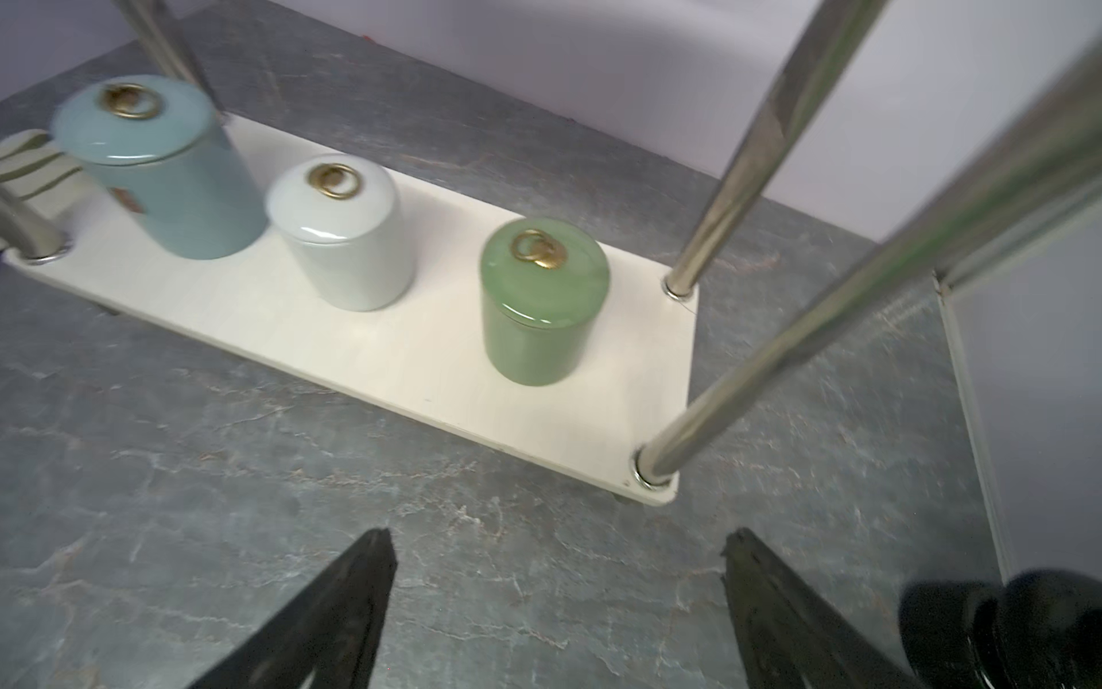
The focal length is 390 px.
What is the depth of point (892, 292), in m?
0.102
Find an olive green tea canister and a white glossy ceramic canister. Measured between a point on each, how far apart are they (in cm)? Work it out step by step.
Olive green tea canister: at (545, 264), depth ≈ 22.3 cm
White glossy ceramic canister: at (334, 209), depth ≈ 23.1 cm
Offset in the image plane ≈ 13.1 cm
Depth offset = 23.1 - 22.3 = 0.8 cm
Straight-line distance = √(offset in the image plane² + depth offset²) = √(13.1² + 0.8²) = 13.1 cm
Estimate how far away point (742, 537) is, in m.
0.088
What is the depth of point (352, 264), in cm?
25.0
